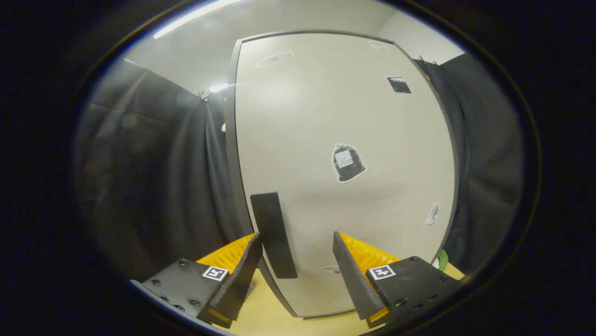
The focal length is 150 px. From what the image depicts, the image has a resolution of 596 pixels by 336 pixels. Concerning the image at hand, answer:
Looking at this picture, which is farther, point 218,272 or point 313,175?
point 313,175

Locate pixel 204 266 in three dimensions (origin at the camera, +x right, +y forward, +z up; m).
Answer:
(-0.063, 0.066, -0.068)

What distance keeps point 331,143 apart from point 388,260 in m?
0.148

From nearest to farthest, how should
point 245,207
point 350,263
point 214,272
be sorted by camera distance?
point 214,272, point 350,263, point 245,207

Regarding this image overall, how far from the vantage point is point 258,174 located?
0.556ft

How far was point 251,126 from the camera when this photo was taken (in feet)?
0.559

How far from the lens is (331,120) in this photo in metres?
0.172

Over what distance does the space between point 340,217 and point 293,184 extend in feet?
0.236

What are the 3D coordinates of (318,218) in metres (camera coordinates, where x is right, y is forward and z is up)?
(0.019, 0.169, -0.059)

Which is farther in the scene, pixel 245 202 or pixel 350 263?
pixel 245 202

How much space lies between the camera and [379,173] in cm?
17.3

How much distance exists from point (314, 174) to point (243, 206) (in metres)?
0.094

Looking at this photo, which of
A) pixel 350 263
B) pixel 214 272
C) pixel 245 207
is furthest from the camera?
pixel 245 207

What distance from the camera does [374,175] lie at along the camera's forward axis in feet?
0.567

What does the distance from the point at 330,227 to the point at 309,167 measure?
8.6 centimetres

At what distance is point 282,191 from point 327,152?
0.234 ft

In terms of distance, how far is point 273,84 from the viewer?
172 mm

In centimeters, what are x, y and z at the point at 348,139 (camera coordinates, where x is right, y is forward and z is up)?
(5.5, 17.2, 4.8)

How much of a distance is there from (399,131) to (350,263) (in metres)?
0.196

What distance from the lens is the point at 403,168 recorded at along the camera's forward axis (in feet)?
0.575

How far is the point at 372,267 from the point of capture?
7.7cm

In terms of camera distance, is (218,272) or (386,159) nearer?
(218,272)

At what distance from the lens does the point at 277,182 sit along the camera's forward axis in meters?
0.170
